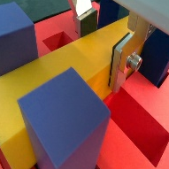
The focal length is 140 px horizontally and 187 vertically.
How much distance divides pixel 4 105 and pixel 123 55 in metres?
0.084

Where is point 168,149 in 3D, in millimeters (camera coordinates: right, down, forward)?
(74, 43, 115)

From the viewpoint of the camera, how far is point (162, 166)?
4.16 inches

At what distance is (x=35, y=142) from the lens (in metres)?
0.065

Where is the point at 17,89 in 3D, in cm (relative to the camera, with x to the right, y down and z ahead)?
(-4.4, 0.3, 9.2)

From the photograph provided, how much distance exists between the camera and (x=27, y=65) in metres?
0.106

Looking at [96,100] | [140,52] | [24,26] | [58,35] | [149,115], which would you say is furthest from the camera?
[58,35]

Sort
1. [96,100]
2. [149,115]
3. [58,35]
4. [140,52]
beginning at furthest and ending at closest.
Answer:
1. [58,35]
2. [140,52]
3. [149,115]
4. [96,100]

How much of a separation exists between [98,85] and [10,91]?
0.219 ft

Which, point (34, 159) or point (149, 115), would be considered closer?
point (34, 159)

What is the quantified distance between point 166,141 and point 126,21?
0.108m

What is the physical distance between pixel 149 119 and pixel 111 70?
58 mm

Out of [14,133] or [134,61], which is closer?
[14,133]

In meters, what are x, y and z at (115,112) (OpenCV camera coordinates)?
(0.039, 0.027, 0.171)

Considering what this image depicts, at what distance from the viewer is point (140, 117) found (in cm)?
14.5

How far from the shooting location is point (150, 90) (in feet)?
0.500

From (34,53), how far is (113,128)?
0.081m

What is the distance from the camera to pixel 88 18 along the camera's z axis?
13.3 cm

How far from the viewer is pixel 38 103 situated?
0.202 ft

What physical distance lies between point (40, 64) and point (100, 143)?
0.065 m

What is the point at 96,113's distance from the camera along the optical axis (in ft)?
0.201

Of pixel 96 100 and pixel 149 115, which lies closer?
pixel 96 100

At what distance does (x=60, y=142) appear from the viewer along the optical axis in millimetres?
53
